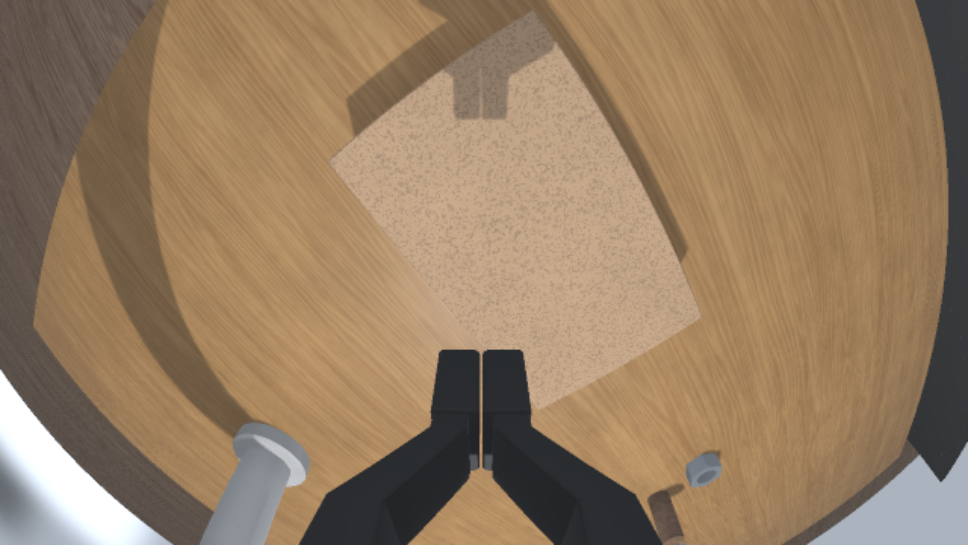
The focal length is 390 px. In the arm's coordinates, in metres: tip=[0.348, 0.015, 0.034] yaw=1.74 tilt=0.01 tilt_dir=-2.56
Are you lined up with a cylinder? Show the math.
Cylinder: at (666, 518)
Where the gripper would land: (482, 237)
Gap right in the picture ≈ 0.212 m
Gap up in the picture ≈ -0.338 m
Picture right, in the arm's axes = (cos(yaw), sin(yaw)) = (cos(1.74), sin(1.74)) = (-0.168, 0.986)
Picture up, in the arm's axes = (-sin(yaw), cos(yaw)) = (-0.986, -0.168)
Move = gap right × picture right + gap up × picture up = 0.212 × (-0.168, 0.986) + (-0.338) × (-0.986, -0.168) = (0.298, 0.266) m
Goal = tip + move = (0.348, 0.015) + (0.298, 0.266) = (0.646, 0.281) m
Distance to move = √(0.298² + 0.266²) = 0.399 m
Lined up (within 0.02 m)? 0.399 ≥ 0.02, so no
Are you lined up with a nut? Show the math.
Nut: at (701, 467)
Where the gripper would land: (482, 237)
Gap right in the picture ≈ 0.244 m
Gap up in the picture ≈ -0.276 m
Picture right, in the arm's axes = (cos(yaw), sin(yaw)) = (cos(1.74), sin(1.74)) = (-0.168, 0.986)
Picture up, in the arm's axes = (-sin(yaw), cos(yaw)) = (-0.986, -0.168)
Move = gap right × picture right + gap up × picture up = 0.244 × (-0.168, 0.986) + (-0.276) × (-0.986, -0.168) = (0.231, 0.287) m
Goal = tip + move = (0.348, 0.015) + (0.231, 0.287) = (0.579, 0.302) m
Distance to move = √(0.231² + 0.287²) = 0.368 m
Lined up (within 0.02 m)? 0.368 ≥ 0.02, so no
